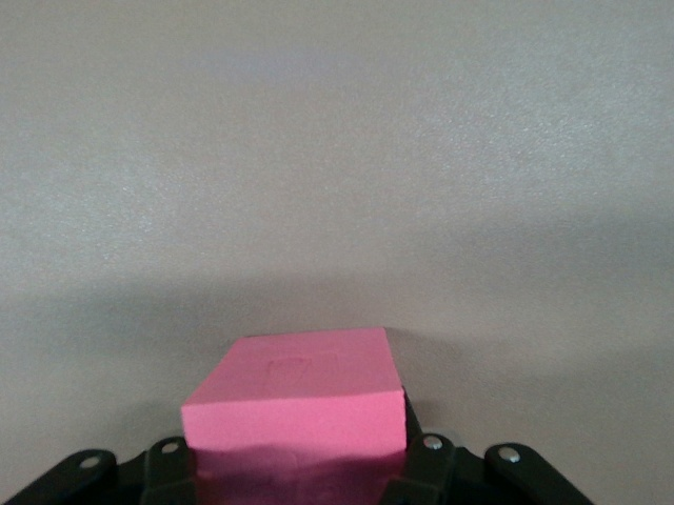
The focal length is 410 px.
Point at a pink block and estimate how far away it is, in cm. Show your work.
Pixel: (296, 421)
Opposite edges: (182, 416), (403, 416)
Apparent size = 403 - 182 = 221 px
Physical size: about 5.7 cm
Depth = focal length * physical size / apparent size = 410 * 5.7 / 221 = 10.6 cm
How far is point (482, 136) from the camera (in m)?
0.156
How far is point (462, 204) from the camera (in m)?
0.158
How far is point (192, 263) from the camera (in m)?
0.166
